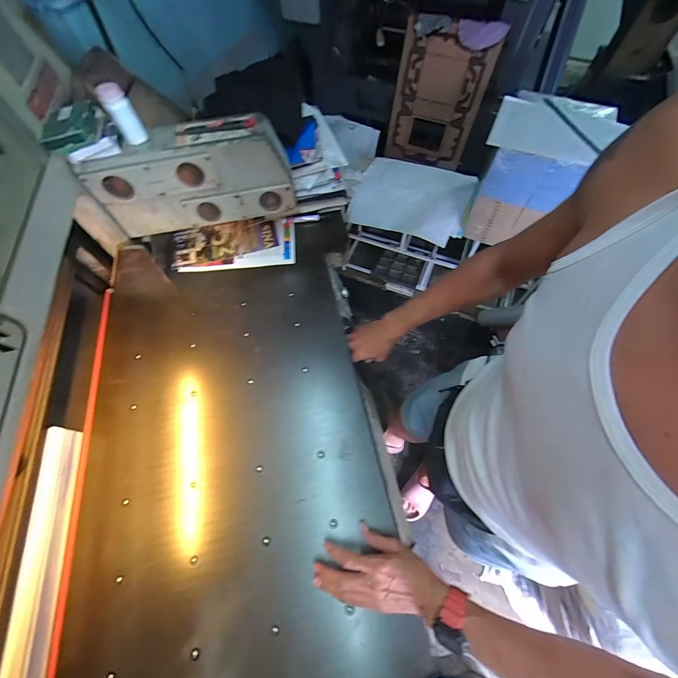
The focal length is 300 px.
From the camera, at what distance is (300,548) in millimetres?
502

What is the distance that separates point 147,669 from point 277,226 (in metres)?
0.89

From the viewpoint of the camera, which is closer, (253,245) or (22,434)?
(22,434)

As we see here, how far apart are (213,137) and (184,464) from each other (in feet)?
2.02

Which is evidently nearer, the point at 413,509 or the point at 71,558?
the point at 71,558

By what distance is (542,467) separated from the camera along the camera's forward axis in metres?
0.26

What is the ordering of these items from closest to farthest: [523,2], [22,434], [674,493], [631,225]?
1. [674,493]
2. [631,225]
3. [22,434]
4. [523,2]

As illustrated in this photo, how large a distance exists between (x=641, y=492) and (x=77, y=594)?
74.2cm

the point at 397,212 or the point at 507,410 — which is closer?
the point at 507,410

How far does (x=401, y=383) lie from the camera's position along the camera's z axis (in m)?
1.57

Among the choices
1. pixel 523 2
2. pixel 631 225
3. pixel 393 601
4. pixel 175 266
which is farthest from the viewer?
pixel 523 2

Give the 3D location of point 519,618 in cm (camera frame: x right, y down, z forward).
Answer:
(66.7, 103.2, 109.5)

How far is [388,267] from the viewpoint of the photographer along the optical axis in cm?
172.0

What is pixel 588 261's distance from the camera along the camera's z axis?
0.23 meters

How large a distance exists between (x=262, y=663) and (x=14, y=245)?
24.79 inches

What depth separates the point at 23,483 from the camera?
45.9cm

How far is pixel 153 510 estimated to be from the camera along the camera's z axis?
528mm

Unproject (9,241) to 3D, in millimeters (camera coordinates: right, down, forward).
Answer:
(-340, -101, 306)

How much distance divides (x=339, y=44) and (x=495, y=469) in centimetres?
207.0

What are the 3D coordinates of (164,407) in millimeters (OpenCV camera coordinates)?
(-361, 141, 614)

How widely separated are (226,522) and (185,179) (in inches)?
25.35

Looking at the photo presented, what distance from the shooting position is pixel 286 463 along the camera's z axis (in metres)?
0.56

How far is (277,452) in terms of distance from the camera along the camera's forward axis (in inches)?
22.26
